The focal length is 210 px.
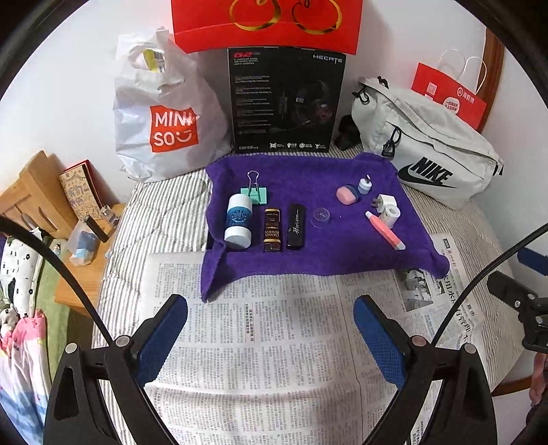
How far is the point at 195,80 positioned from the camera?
0.231m

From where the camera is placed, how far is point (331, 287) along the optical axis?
0.868 feet

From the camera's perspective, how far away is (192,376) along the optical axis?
0.192 m

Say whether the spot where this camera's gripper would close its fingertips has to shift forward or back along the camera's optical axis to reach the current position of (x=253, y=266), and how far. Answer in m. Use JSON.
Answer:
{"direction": "forward", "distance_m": 0.126}

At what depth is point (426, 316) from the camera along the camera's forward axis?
23.0 centimetres

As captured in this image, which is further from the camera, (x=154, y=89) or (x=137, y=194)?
(x=137, y=194)

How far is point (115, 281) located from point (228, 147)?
1.127 ft

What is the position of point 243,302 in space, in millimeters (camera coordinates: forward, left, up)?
(253, 34, -80)

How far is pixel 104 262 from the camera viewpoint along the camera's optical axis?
1.514 ft

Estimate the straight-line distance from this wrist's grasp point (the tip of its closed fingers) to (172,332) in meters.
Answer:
0.066

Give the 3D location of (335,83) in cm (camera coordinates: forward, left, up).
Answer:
(30.1, -12.2, 29.0)

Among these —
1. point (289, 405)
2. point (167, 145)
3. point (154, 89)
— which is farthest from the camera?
point (167, 145)

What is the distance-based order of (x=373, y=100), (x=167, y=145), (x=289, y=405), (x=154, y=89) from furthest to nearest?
(x=373, y=100), (x=167, y=145), (x=154, y=89), (x=289, y=405)

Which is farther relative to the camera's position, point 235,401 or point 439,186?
point 439,186

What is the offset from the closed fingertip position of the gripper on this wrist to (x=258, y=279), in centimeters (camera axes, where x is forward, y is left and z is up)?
(14.0, 1.6, -2.0)

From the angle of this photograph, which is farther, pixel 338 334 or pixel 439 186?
pixel 439 186

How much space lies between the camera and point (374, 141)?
359 mm

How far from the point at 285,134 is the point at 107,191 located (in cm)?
62.5

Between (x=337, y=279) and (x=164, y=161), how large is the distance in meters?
0.355

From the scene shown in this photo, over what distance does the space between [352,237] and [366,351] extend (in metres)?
0.169

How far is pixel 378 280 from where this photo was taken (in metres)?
0.268

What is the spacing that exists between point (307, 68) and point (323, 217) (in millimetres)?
270

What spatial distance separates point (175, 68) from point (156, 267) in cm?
28.9

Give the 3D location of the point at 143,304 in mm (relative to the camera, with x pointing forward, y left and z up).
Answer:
(241, 175, -92)

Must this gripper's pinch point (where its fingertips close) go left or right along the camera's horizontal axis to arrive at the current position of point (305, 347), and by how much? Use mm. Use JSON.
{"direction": "right", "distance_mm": 41}

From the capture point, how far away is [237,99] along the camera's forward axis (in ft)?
1.061

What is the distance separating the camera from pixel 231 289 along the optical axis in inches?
10.33
